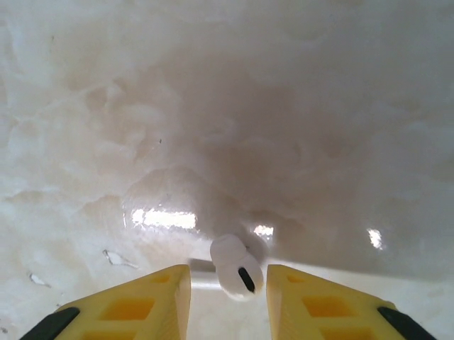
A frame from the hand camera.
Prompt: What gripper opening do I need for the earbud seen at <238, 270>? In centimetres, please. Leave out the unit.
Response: 1.4

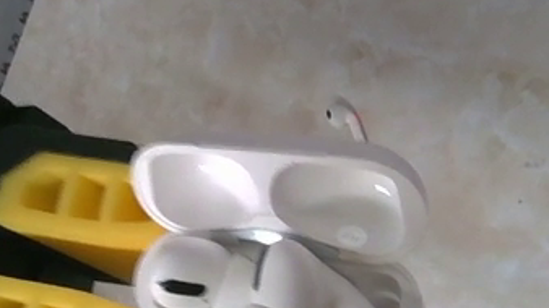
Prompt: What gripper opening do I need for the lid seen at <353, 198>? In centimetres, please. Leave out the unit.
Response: 1.8

